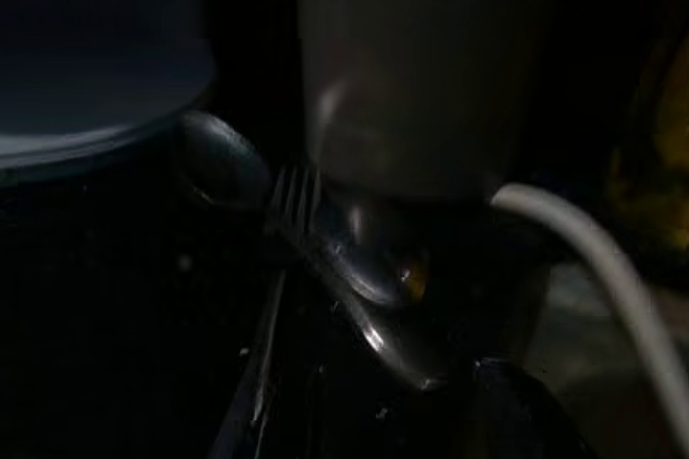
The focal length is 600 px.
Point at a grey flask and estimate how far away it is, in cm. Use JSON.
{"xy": [419, 54], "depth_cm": 24.2}
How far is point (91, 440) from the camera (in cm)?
16.6
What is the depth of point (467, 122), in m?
0.257
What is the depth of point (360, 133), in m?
0.271
